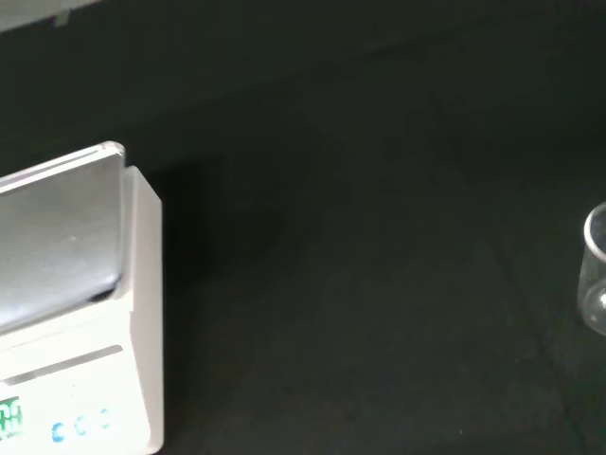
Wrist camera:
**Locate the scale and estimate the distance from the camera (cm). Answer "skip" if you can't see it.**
(x=77, y=314), 39.3 cm

